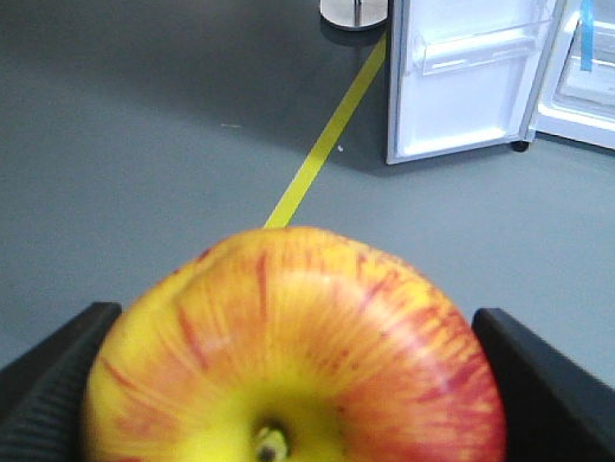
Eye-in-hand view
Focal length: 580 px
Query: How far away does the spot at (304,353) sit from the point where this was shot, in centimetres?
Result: 9.1 centimetres
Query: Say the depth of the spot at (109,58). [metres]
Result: 2.059 metres
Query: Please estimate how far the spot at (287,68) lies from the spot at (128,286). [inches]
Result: 35.5 inches
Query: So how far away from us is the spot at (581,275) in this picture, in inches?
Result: 54.1 inches
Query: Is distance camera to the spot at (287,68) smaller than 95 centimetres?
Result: no
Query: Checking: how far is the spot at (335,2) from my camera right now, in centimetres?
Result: 205.7 centimetres
